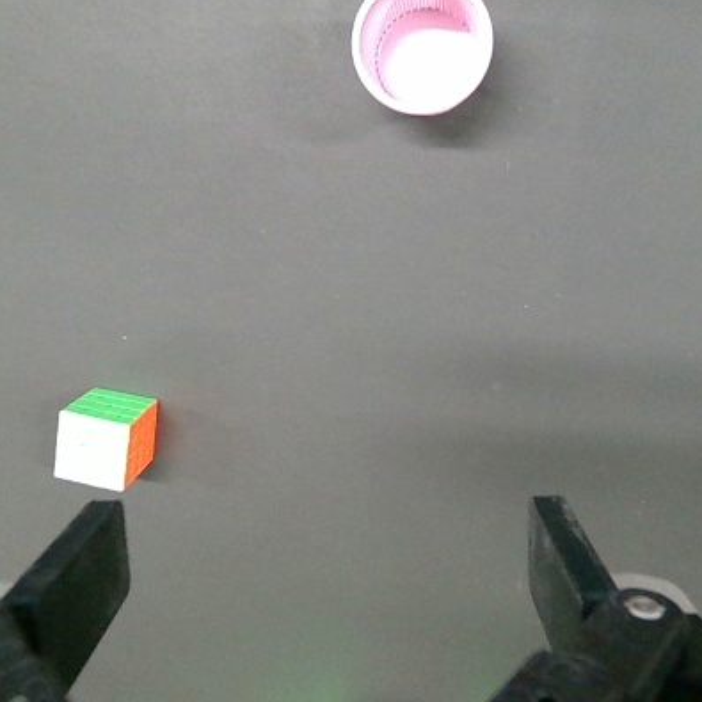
### If the arm is centered on the colourful cube at (x=109, y=439) and needs to be centered on the light pink cup, does it move left or right in the camera view?
right

### If columns are counted from the image's right edge, is the light pink cup's column number minus the colourful cube at (x=109, y=439)'s negative or positive?
negative

